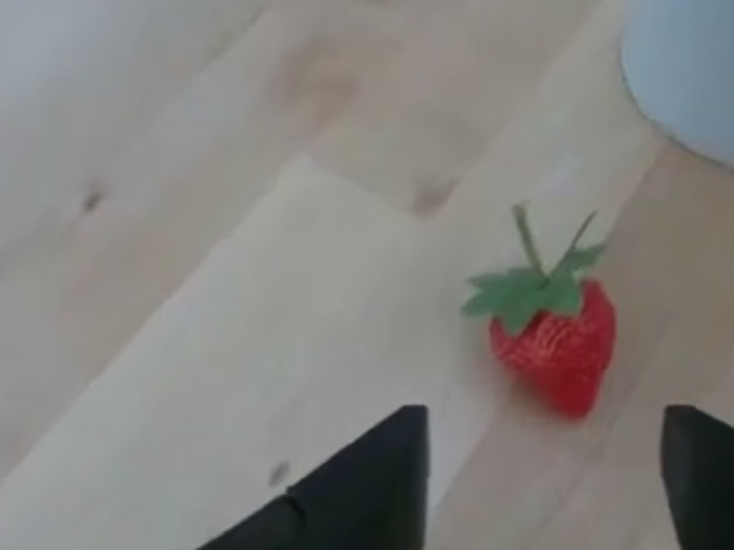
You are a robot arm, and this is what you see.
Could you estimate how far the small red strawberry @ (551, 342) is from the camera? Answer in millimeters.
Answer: Approx. 158 mm
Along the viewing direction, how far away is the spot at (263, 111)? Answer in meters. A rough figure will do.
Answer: Approx. 0.23 m
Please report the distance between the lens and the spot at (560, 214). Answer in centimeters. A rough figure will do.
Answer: Approx. 21 cm
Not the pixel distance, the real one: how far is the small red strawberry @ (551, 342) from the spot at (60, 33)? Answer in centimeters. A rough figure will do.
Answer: Approx. 20 cm
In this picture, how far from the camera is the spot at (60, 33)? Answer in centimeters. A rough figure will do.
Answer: Approx. 26 cm
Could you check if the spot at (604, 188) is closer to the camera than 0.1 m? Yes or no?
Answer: No
